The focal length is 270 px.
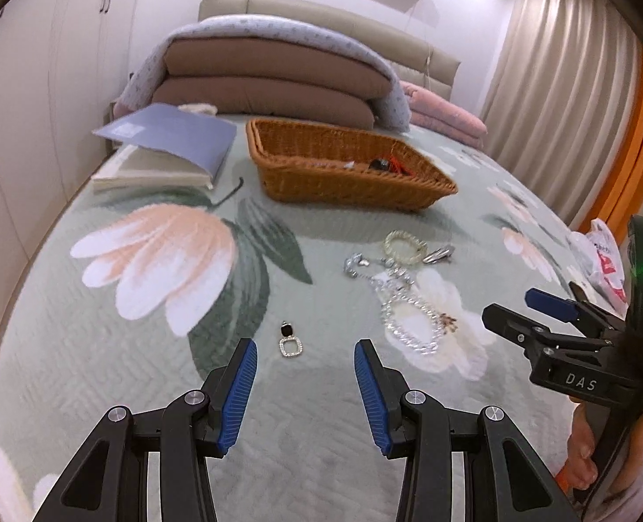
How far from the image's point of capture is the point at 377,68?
2.120 ft

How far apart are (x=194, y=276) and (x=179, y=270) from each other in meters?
0.015

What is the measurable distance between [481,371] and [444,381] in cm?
4.9

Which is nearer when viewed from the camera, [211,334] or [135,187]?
[211,334]

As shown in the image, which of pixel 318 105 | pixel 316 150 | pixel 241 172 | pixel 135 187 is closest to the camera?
pixel 135 187

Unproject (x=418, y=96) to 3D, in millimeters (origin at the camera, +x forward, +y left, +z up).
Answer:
(1183, -523, 875)

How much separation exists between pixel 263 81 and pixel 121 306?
2.097 feet

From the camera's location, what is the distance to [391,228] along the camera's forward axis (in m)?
0.334

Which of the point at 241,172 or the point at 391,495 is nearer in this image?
the point at 391,495

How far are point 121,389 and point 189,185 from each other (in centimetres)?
25.3

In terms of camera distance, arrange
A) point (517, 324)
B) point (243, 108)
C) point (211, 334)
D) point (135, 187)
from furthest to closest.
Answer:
1. point (243, 108)
2. point (135, 187)
3. point (211, 334)
4. point (517, 324)

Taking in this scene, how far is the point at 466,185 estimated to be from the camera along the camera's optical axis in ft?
2.039

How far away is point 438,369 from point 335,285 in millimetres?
114

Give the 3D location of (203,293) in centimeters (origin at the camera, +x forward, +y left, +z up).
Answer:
(19.4, 9.1, -2.5)

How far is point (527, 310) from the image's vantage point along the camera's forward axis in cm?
29.0

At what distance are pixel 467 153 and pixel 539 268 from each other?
0.987 meters

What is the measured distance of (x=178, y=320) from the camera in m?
0.171

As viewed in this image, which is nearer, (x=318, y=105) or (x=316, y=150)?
(x=316, y=150)

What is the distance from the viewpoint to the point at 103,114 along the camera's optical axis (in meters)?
1.045

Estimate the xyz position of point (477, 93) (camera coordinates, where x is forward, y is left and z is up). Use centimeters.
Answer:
(185.4, -145.9, 157.1)

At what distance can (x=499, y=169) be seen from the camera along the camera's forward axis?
1.184m

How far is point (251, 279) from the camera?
0.714 ft

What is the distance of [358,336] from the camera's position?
0.202 m
